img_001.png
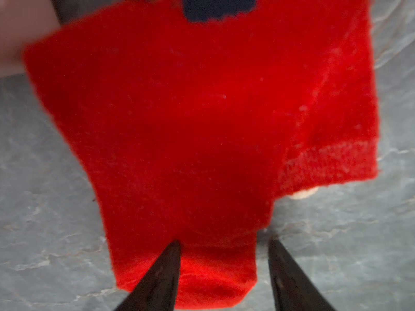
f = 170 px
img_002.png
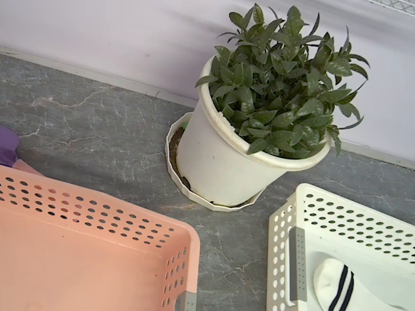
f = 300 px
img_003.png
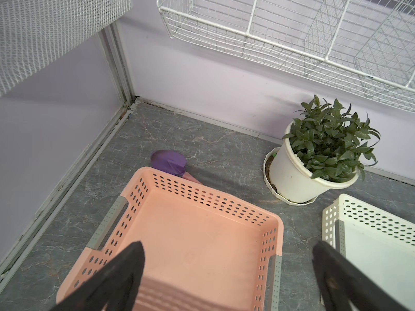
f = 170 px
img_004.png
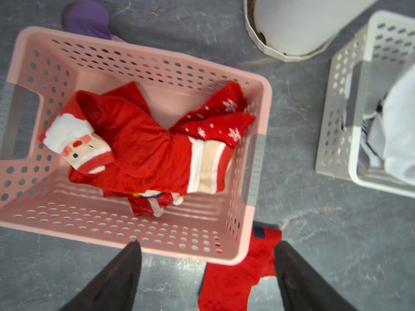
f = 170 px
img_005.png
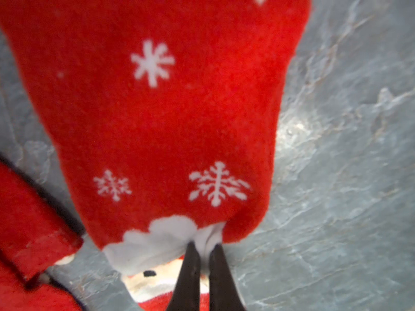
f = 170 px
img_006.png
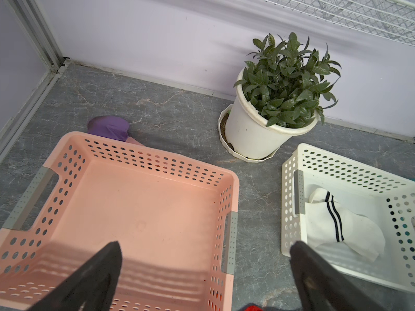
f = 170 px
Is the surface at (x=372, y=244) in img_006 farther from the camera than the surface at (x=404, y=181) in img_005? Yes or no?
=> Yes
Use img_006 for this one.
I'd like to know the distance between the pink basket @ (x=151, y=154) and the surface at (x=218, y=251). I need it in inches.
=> About 7.5 in
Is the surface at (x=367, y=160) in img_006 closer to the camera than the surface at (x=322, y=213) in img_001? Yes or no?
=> No
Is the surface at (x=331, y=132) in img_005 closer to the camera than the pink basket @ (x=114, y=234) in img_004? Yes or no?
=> Yes
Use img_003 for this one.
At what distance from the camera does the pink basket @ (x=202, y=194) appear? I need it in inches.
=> About 14.4 in
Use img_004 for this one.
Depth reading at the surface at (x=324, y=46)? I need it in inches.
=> About 11.4 in
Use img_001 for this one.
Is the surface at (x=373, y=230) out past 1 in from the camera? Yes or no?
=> Yes
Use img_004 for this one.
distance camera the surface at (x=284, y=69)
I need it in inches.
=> About 11.9 in
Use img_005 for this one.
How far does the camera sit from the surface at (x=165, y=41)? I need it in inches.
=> About 2.2 in
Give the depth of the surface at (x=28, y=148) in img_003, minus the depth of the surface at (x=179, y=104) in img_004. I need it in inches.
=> 3.2 in
